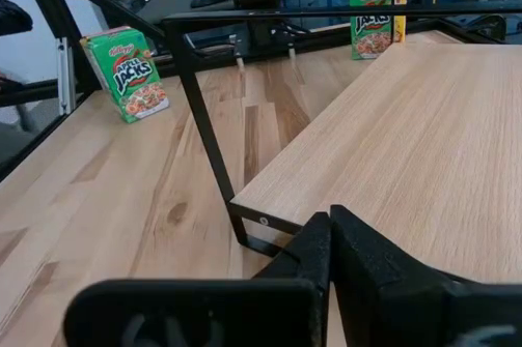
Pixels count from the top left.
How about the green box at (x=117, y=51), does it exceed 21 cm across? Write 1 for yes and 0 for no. 0
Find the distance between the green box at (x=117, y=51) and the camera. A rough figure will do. 49 cm
